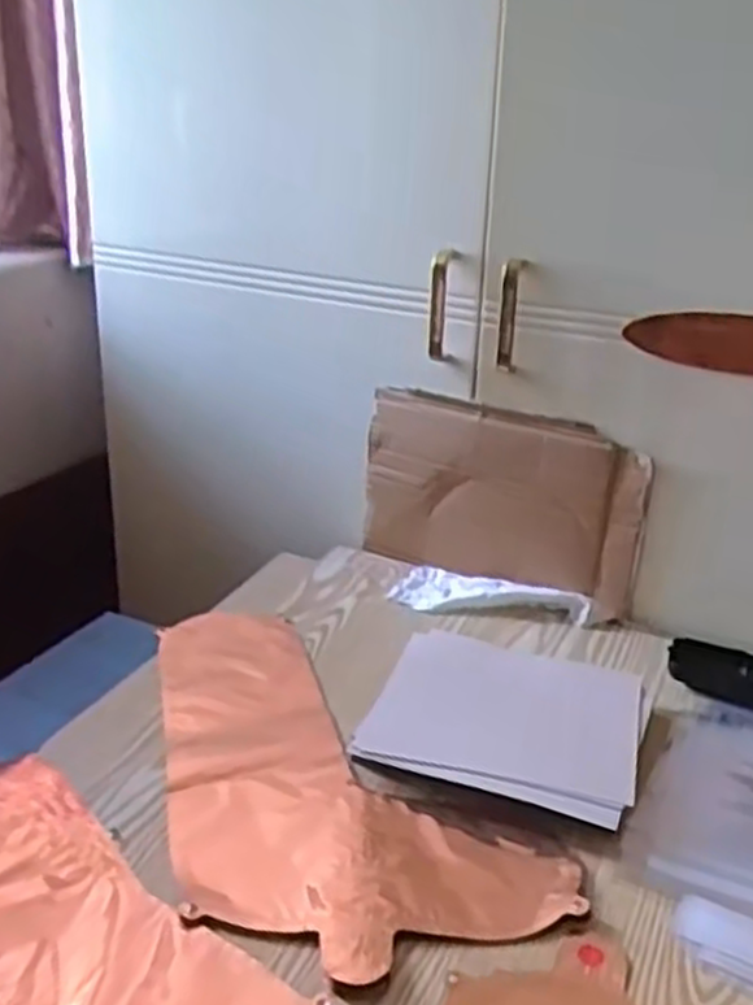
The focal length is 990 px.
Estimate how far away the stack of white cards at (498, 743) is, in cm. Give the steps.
Edges: (363, 718), (634, 796)
Real span ≈ 21.3 cm
Span in the image = √((634 − 363)² + (796 − 718)²) = 282 px
Distance from the camera = focal length × real span / span in the image = 990 × 21.3 / 282 = 74.8 cm
